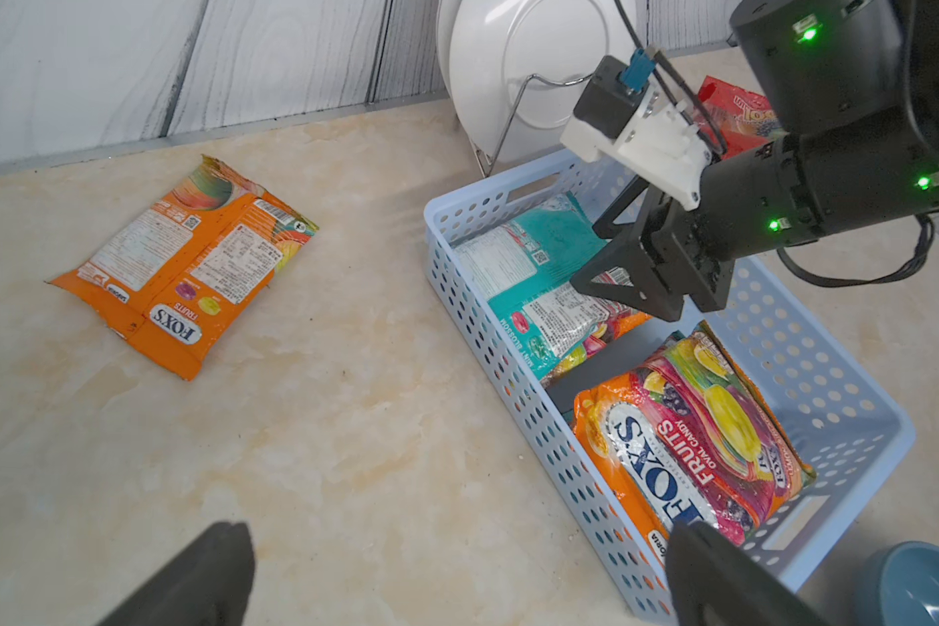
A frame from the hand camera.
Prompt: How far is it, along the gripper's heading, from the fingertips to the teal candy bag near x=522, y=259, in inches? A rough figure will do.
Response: 12 inches

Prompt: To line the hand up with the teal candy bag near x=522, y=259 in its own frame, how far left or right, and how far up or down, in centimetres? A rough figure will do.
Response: 7 centimetres right; 8 centimetres down

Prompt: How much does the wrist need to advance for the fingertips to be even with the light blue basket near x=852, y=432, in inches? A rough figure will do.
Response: 8 inches

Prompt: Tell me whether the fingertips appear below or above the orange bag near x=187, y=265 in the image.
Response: below

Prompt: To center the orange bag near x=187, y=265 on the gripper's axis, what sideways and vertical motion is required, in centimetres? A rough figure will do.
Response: 21 centimetres left; 7 centimetres down

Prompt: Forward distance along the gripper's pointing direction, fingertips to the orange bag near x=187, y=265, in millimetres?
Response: 271 millimetres

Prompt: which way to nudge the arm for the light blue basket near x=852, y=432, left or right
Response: right

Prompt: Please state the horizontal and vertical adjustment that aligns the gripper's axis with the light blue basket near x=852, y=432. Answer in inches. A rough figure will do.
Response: 13 inches right; 7 inches down

